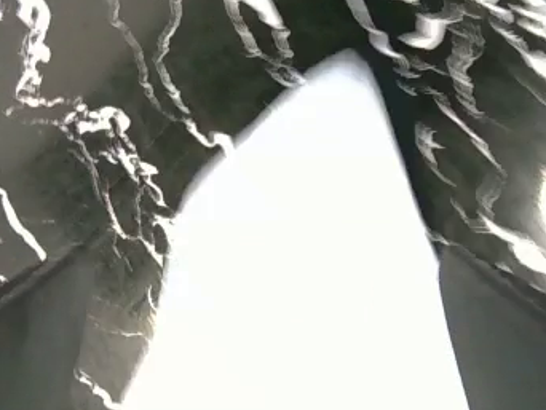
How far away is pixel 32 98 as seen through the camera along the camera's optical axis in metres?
0.340

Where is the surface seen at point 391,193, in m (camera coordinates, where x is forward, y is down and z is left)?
(0.294, -0.005, -0.056)

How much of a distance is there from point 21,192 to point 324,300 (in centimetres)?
18.6

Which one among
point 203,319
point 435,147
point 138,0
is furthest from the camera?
point 203,319

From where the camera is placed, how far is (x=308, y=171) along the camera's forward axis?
0.996 feet

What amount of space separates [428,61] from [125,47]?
0.150 meters

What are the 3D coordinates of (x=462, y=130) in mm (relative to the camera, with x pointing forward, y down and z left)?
(276, -33, -84)

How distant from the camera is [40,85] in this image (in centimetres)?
33.5

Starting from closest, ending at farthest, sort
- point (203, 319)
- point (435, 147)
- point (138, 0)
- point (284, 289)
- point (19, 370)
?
point (19, 370)
point (435, 147)
point (138, 0)
point (284, 289)
point (203, 319)

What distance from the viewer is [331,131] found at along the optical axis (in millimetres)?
294

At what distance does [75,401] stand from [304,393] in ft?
0.510

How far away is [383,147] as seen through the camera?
289 millimetres

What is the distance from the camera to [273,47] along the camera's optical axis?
29.0 centimetres

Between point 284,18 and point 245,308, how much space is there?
0.505 ft

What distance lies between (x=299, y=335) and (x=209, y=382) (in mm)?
67

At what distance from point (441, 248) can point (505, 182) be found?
0.043 m

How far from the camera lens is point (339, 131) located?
0.293 m

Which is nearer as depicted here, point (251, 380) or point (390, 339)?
point (390, 339)

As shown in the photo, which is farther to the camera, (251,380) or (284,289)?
(251,380)

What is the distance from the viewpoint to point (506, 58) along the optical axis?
0.855 ft

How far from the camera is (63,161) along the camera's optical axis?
0.347 meters

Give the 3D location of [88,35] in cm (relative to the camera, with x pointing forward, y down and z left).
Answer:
(31.7, -8.7, 9.5)

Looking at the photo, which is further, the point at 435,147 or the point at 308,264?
the point at 308,264
